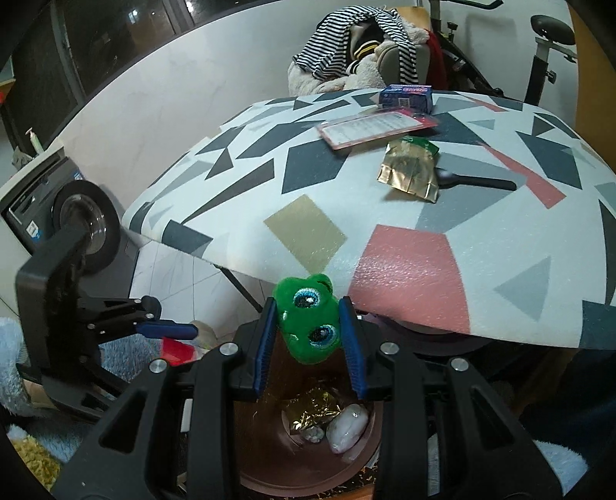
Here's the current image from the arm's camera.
closest to lens, the spot at (x=464, y=376) or the spot at (x=496, y=228) = the spot at (x=464, y=376)
distance camera to the spot at (x=285, y=415) = 43 centimeters
camera depth of the spot at (x=154, y=281) = 104 centimeters
the spot at (x=261, y=440) vs the spot at (x=260, y=366) depth delta = 29 centimeters
distance from camera to the spot at (x=297, y=450) = 37 centimeters
